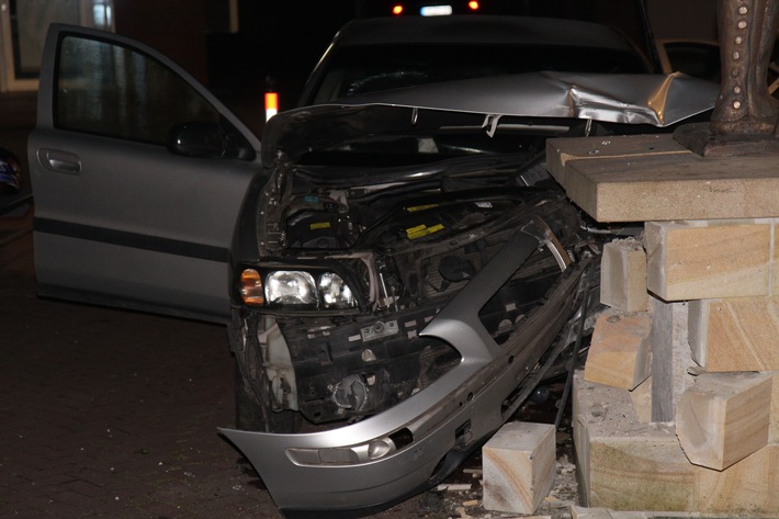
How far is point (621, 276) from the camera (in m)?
4.129
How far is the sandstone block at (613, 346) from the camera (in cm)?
407.8
